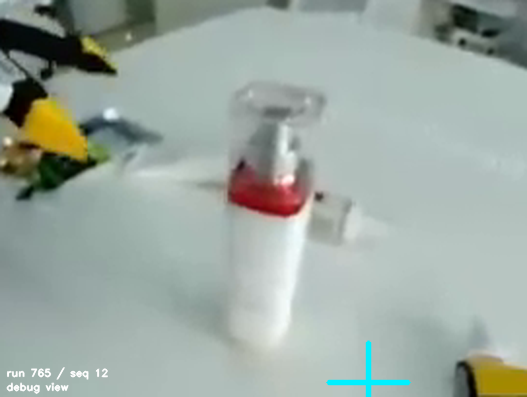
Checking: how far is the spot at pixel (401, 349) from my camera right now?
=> 26.3 cm
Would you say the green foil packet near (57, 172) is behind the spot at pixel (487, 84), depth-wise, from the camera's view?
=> No
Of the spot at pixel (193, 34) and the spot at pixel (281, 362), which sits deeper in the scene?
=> The spot at pixel (193, 34)
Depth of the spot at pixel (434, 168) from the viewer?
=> 45.4 cm
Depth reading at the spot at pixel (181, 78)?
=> 63.1 cm
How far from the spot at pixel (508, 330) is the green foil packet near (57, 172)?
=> 44.9 cm
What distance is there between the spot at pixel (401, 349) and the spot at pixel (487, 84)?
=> 67.2 cm
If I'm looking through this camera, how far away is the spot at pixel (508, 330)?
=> 27.2 cm
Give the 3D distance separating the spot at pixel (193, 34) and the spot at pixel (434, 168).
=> 64.0 cm
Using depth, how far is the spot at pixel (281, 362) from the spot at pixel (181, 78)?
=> 50.2 cm
